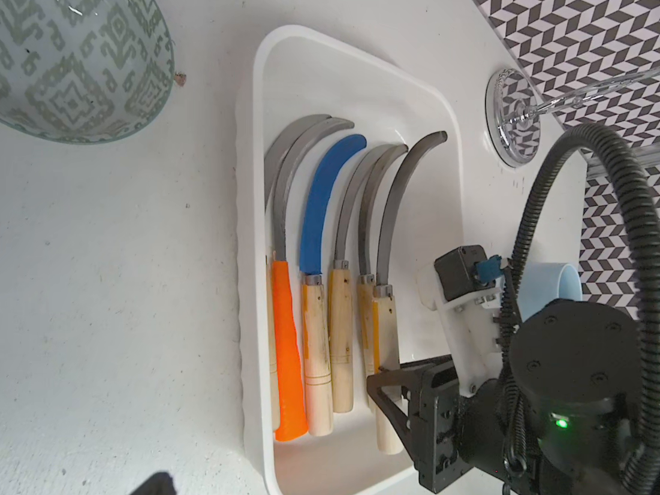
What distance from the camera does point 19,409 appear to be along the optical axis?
259 mm

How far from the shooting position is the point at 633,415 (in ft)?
0.503

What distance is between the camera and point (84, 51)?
0.916 ft

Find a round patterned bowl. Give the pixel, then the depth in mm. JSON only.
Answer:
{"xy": [32, 18], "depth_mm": 262}

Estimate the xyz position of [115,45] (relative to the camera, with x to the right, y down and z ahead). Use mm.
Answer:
(-145, -129, 283)

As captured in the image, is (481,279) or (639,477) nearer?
(639,477)

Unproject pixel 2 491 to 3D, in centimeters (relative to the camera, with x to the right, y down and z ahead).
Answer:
(-19.8, 13.8, 25.3)

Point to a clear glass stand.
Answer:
(514, 119)

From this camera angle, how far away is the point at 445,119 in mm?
439

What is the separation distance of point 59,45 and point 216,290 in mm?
191

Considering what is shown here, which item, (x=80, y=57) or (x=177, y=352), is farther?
(x=177, y=352)

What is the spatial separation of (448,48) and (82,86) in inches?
18.47

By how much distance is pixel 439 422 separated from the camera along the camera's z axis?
0.261m

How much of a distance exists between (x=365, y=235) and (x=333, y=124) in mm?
113

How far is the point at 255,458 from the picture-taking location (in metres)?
0.300

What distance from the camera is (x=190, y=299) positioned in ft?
1.075

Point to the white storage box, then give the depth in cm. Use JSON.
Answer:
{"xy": [338, 68], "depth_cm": 36.1}

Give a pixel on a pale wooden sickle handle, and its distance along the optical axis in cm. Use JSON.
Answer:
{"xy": [386, 336], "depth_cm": 38.6}

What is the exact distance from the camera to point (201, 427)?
1.070ft

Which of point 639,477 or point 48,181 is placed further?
point 48,181

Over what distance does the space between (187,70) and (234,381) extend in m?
0.245
